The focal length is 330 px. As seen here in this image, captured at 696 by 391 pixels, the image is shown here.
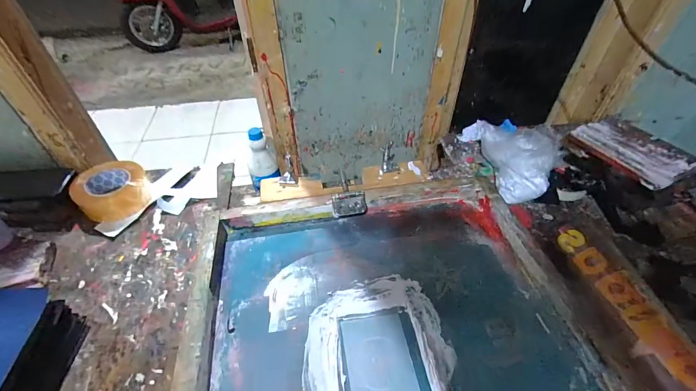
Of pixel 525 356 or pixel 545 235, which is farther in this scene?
pixel 545 235

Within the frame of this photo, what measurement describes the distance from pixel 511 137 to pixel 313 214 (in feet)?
1.527

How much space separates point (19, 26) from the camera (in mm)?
554

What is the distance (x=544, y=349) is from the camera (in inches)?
17.97

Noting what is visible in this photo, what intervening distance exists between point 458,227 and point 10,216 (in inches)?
31.48

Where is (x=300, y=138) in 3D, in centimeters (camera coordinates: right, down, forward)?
(-10.7, -12.8, 74.6)

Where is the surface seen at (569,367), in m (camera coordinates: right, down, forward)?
(0.288, 0.225, 0.436)

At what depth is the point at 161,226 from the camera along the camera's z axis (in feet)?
2.081

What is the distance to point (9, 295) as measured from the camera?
1.621 feet

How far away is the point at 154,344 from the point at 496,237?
0.575 metres

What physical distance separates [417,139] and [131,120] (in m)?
1.612

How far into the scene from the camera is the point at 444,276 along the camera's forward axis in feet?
1.769

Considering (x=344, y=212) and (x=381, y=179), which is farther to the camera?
(x=381, y=179)

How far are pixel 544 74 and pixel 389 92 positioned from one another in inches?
17.60

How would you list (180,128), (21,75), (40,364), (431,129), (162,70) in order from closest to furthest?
(40,364) < (21,75) < (431,129) < (180,128) < (162,70)

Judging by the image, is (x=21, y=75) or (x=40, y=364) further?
(x=21, y=75)

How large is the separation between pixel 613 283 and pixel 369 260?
0.353m

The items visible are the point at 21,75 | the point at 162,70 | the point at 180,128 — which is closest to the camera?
the point at 21,75

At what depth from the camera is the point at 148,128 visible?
5.590ft

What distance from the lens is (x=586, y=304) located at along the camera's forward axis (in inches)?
19.38

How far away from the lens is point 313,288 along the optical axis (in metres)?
0.529

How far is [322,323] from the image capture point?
1.609ft

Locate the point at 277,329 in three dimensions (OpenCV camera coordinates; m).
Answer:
(-0.103, 0.195, 0.486)
